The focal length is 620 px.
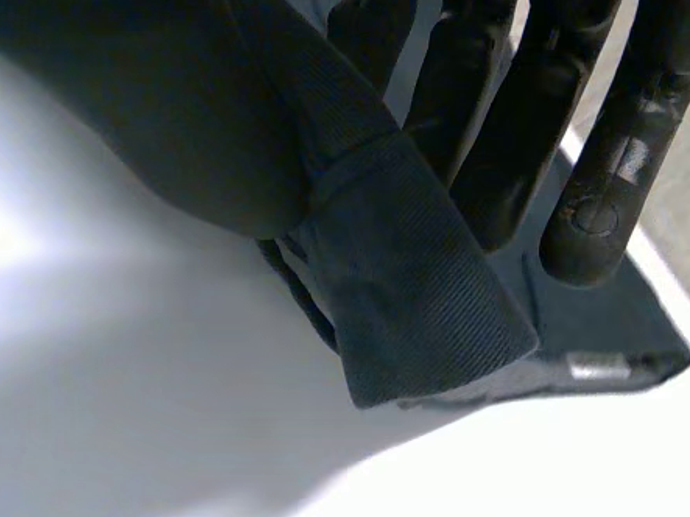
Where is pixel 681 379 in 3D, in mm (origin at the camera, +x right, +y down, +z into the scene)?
(256, 92, 446)

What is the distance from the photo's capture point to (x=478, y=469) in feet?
0.78

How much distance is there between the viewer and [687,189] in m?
0.59

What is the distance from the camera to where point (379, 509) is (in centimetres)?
19.8

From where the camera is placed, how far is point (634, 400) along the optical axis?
363 millimetres

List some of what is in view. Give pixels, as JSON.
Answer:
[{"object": "shorts", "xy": [411, 305]}]

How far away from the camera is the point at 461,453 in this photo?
23.5cm

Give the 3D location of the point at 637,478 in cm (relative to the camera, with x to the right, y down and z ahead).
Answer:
(15.6, 11.7, 31.2)

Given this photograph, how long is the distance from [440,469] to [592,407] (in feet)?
0.45

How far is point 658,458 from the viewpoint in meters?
0.34

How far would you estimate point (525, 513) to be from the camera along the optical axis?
0.24 m

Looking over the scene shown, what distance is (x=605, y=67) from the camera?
626 millimetres
